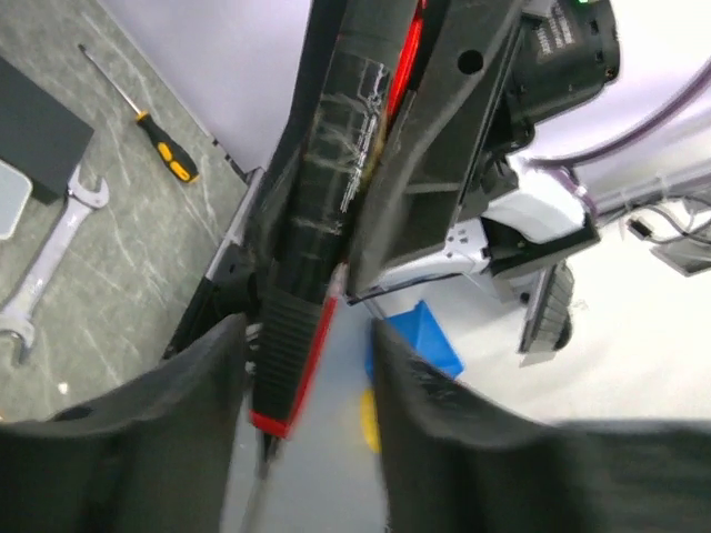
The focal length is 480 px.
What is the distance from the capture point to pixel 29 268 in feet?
1.333

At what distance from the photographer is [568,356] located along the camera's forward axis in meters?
1.077

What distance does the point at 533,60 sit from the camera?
9.01 inches

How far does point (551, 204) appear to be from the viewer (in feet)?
1.440

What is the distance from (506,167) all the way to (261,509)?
0.466 metres

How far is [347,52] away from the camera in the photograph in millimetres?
120

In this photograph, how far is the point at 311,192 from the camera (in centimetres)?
11.7

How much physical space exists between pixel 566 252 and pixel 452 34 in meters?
0.410

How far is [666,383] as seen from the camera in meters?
1.077

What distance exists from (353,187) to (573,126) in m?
0.681

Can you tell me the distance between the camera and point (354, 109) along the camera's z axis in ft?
0.391

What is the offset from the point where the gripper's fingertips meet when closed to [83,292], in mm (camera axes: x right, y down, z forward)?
(-249, 7, 299)

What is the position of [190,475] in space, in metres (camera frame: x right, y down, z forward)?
(-0.031, 0.039, 0.087)

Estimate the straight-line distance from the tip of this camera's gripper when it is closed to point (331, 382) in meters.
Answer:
0.660

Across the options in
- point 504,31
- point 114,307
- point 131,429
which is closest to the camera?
point 131,429

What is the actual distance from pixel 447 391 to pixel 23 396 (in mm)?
411

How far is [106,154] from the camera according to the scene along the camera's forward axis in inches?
20.67

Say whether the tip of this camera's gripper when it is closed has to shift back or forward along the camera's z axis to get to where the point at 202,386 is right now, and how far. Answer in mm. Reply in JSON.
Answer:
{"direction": "back", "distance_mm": 55}

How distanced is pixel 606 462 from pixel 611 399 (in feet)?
4.169

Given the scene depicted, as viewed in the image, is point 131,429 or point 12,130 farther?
point 12,130

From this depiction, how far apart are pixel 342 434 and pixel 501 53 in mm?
693

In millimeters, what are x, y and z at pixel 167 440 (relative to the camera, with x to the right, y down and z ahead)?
(-30, 28, 74)

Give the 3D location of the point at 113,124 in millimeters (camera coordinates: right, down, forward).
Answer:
(-286, -167, 549)

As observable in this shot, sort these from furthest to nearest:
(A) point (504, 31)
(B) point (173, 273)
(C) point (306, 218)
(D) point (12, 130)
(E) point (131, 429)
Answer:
1. (B) point (173, 273)
2. (D) point (12, 130)
3. (A) point (504, 31)
4. (C) point (306, 218)
5. (E) point (131, 429)

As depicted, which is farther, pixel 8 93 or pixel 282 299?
pixel 8 93

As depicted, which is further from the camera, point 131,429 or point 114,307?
point 114,307

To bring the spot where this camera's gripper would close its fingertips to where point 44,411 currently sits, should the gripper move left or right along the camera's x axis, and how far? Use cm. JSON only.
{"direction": "left", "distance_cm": 24.4}
